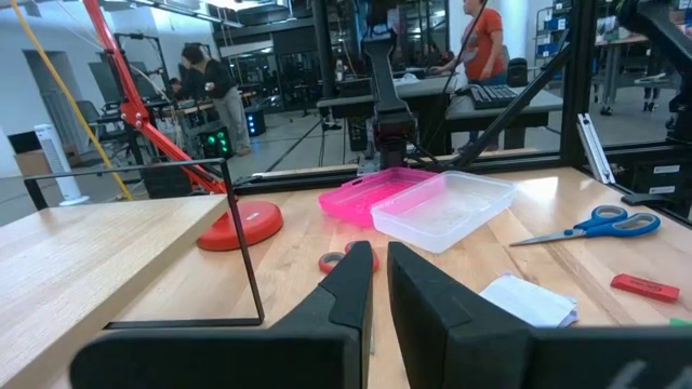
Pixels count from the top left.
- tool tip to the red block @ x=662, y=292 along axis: 18.0 cm
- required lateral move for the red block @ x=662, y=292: right
